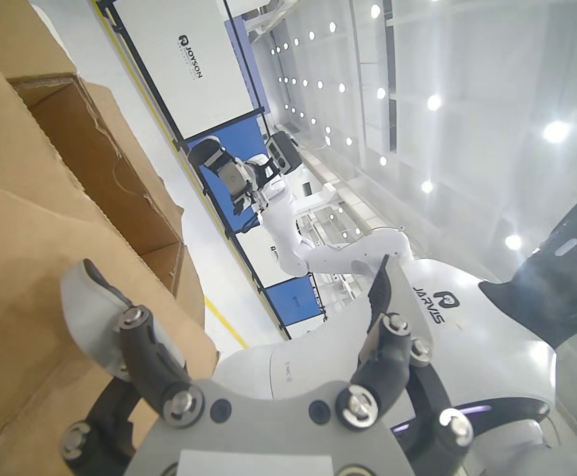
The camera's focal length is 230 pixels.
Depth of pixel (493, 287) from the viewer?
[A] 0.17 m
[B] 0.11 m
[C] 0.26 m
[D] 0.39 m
D
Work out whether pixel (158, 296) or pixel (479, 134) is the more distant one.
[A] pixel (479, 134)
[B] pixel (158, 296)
A
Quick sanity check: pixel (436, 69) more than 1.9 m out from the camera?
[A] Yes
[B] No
A
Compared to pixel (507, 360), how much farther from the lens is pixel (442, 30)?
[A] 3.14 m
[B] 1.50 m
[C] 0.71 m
A
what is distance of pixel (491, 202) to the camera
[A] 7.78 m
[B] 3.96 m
B
